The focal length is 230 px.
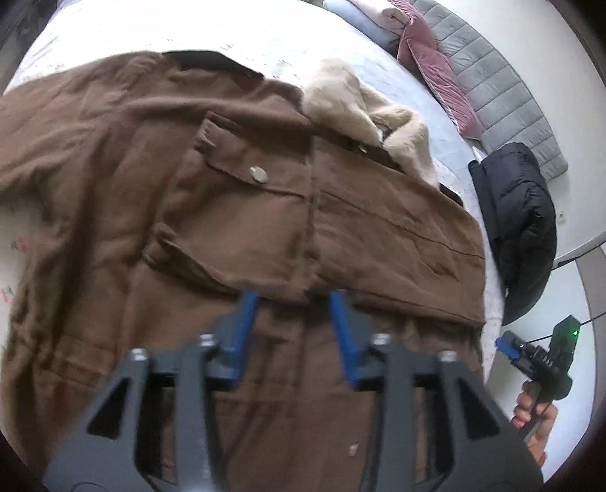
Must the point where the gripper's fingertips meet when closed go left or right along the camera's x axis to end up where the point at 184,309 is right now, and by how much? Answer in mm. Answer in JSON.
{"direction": "left", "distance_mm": 65}

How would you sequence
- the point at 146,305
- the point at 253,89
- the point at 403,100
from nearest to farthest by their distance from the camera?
the point at 146,305 → the point at 253,89 → the point at 403,100

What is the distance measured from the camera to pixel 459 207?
288 millimetres

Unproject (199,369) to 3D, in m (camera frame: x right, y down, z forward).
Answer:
(-0.030, 0.040, 0.061)

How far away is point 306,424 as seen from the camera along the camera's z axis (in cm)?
11.7

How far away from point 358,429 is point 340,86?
34.5 centimetres

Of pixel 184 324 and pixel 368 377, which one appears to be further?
pixel 184 324

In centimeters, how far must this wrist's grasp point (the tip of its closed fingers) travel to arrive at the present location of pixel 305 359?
4.3

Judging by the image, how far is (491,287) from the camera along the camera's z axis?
363mm

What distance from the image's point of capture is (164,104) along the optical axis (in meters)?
0.164

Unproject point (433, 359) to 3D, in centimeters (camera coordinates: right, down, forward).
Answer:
(5.2, 4.4, 6.7)

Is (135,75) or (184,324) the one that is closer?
(184,324)

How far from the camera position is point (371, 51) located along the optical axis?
735 mm

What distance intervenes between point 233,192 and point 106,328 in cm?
13.3

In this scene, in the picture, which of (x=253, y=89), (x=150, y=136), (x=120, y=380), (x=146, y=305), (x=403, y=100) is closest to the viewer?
(x=120, y=380)

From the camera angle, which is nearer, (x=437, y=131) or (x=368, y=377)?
(x=368, y=377)

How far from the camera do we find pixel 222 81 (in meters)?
0.206

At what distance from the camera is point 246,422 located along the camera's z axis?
0.104 meters

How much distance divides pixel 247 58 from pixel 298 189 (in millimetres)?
300

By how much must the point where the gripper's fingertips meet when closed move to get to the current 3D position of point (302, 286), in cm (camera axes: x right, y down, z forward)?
(0.6, -0.5, 2.3)

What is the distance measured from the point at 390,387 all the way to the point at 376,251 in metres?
0.139

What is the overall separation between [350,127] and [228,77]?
0.152 m

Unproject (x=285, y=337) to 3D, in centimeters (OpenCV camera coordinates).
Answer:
(-0.5, 6.0, 13.9)

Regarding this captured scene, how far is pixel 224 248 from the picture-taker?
0.150 metres

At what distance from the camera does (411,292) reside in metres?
0.192

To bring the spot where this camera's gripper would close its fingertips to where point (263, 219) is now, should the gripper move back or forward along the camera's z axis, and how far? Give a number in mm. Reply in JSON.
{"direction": "forward", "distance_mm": 41}

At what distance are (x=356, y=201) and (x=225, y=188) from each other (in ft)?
0.354
